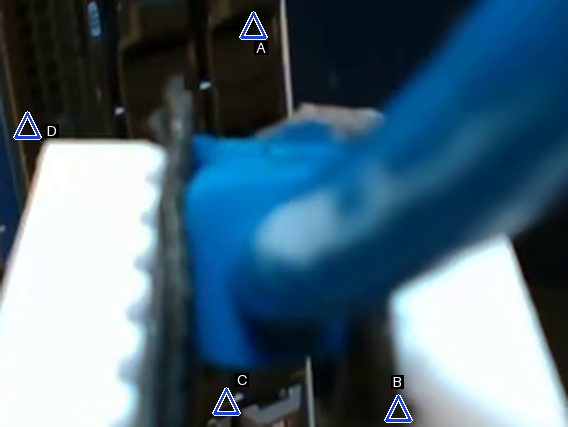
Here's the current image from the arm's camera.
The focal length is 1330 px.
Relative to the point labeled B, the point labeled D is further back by 25 centimetres.
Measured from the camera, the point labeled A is 35 centimetres away.
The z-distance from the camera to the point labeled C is 33 centimetres.
